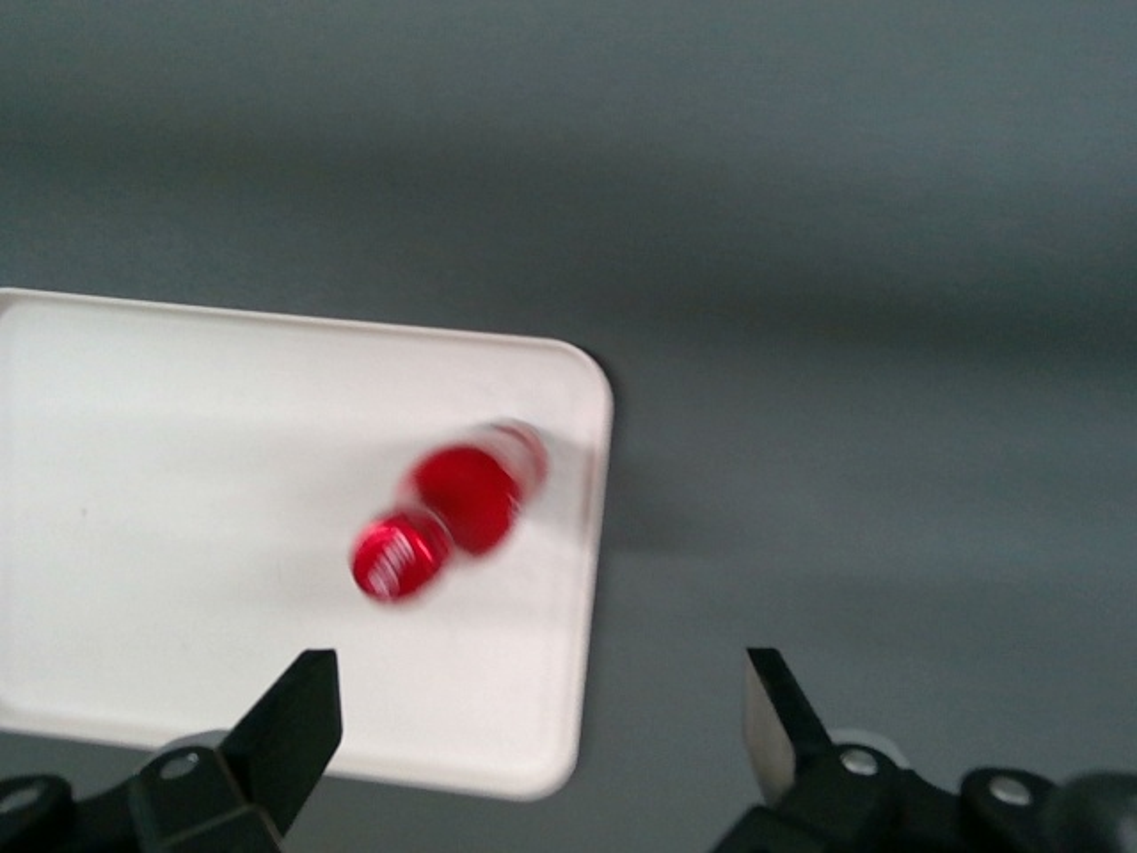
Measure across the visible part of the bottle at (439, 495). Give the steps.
Physical size ≈ 4.8 cm
Opposite edges: (419, 458), (475, 557)
Size in pixels = √((475 - 419)² + (557 - 458)²) = 114 px
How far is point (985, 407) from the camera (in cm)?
37.4
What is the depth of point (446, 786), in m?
0.414
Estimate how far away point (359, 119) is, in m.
0.377
